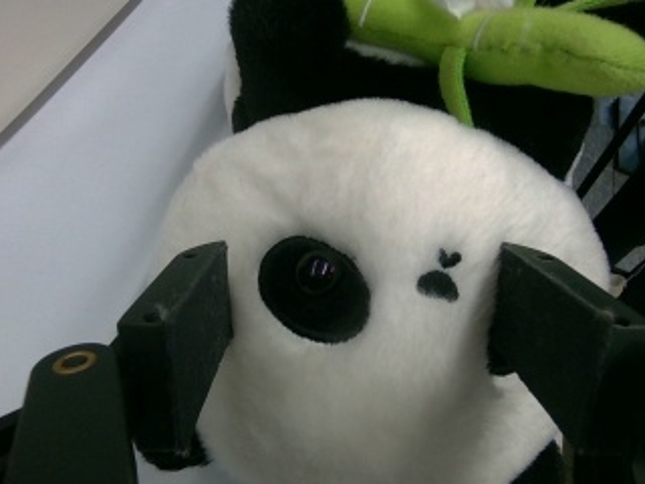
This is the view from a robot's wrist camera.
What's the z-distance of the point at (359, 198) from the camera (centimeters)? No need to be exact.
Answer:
9 cm.
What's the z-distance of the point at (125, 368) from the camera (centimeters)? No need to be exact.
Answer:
7 cm.
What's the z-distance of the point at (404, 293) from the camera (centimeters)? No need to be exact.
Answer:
9 cm.
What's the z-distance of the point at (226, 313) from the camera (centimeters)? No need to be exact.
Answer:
10 cm.
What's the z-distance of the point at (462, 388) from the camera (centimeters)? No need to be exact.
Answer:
9 cm.
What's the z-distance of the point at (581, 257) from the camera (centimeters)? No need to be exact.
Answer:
10 cm.
